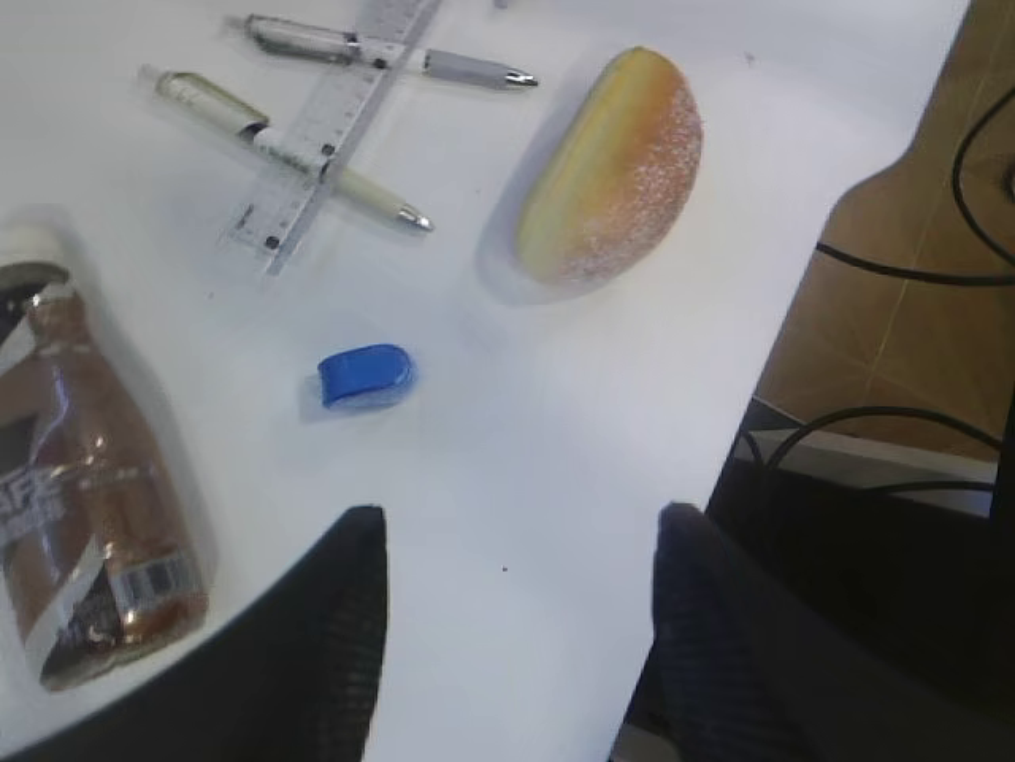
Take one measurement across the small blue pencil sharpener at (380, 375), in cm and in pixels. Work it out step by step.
Actual span ≈ 3.8 cm
Edges: (321, 384), (415, 371)
Apparent span = √((415 - 321)² + (384 - 371)²) = 95 px
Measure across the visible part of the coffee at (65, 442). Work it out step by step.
Actual span ≈ 13.9 cm
Edges: (21, 291), (129, 662)
Apparent span = √((129 - 21)² + (662 - 291)²) = 386 px
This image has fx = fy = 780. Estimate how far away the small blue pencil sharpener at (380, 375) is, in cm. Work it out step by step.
Distance from the camera = focal length × actual span / apparent span = 780 × 3.8 / 95 = 31.2 cm
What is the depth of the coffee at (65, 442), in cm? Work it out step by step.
Distance from the camera = focal length × actual span / apparent span = 780 × 13.9 / 386 = 28.1 cm
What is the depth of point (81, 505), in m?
0.262
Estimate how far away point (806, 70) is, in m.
0.417
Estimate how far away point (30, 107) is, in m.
0.352
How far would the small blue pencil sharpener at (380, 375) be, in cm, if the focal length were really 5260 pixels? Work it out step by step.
Distance from the camera = focal length × actual span / apparent span = 5260 × 3.8 / 95 = 210.4 cm
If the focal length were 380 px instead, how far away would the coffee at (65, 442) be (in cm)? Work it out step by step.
Distance from the camera = focal length × actual span / apparent span = 380 × 13.9 / 386 = 13.7 cm
